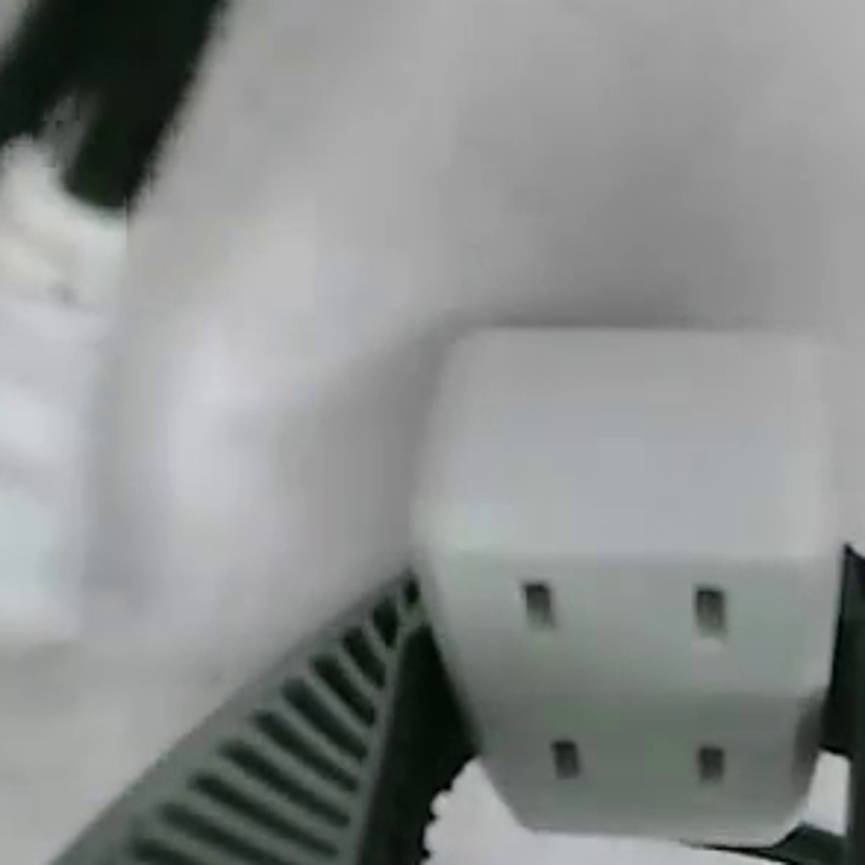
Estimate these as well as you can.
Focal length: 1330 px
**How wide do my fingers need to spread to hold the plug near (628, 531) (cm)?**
Approx. 3.0 centimetres.

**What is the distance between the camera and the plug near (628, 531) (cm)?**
Approx. 9.3 centimetres.

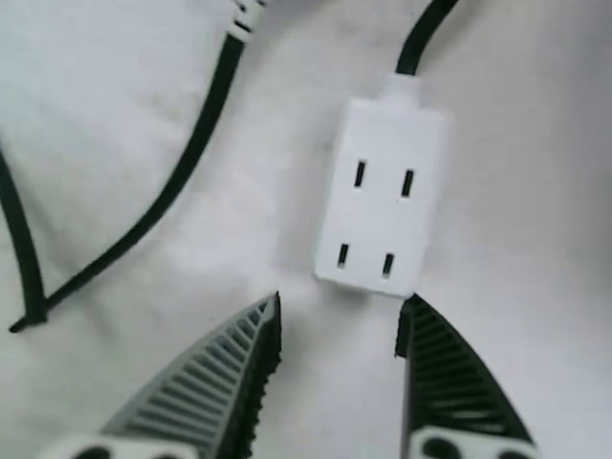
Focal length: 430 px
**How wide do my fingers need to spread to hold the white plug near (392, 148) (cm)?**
Approx. 2.7 centimetres.

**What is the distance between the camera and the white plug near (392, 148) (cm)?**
Approx. 10.7 centimetres.

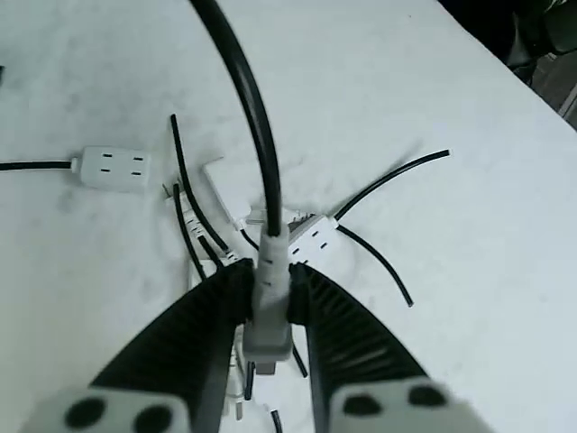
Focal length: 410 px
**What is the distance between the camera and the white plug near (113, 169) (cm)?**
Approx. 31.2 centimetres.

